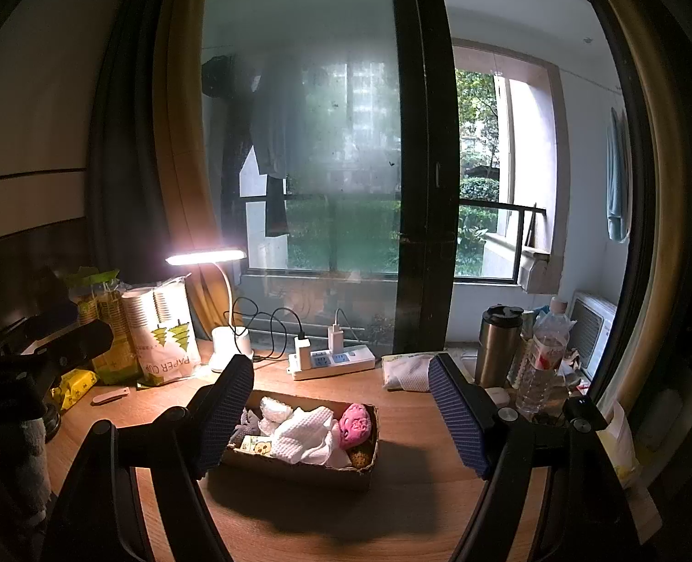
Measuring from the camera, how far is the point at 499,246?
7.816 feet

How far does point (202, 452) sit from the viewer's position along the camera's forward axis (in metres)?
0.066

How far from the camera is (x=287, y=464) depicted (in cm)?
29.9

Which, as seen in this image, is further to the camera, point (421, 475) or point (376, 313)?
point (376, 313)

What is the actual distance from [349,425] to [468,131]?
271.3 centimetres

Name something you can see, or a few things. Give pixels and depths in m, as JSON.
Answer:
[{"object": "pink toy", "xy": [354, 424], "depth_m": 0.356}, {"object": "steel flask", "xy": [496, 347], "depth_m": 0.490}, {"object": "cardboard box", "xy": [298, 472], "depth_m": 0.305}]

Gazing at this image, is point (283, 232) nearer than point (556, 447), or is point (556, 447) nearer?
point (556, 447)

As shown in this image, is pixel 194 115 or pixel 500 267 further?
pixel 500 267

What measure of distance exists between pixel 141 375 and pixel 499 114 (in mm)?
3124

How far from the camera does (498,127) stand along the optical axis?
213.3cm

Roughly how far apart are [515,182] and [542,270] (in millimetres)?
952

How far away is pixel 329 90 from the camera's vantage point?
0.600 metres

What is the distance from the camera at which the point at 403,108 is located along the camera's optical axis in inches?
23.36

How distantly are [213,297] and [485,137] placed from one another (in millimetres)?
2669

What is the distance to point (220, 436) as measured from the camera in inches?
3.11

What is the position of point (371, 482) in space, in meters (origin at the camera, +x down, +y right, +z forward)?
(0.289, 0.038, 0.329)

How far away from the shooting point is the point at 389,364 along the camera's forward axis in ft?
1.981

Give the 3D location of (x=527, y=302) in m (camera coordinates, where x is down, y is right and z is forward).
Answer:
(0.176, 1.512, 1.993)
